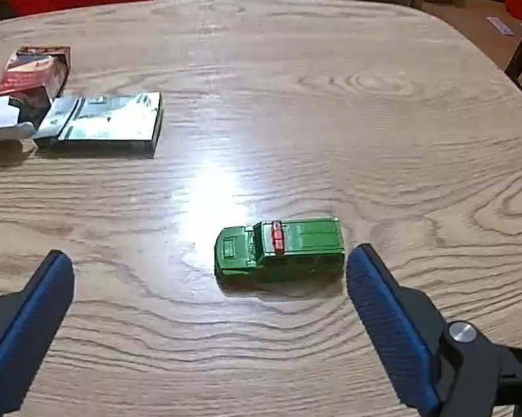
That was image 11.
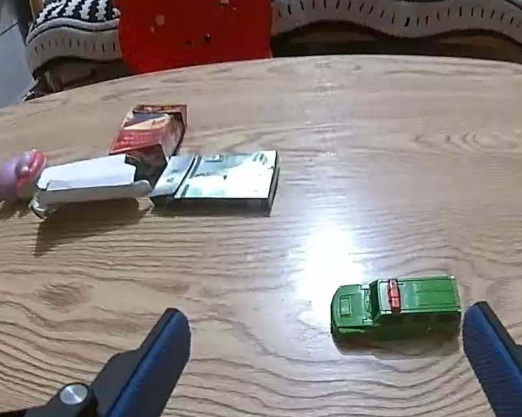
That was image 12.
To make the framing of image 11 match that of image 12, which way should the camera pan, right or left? Left.
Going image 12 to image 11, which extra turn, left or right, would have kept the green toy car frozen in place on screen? Left.
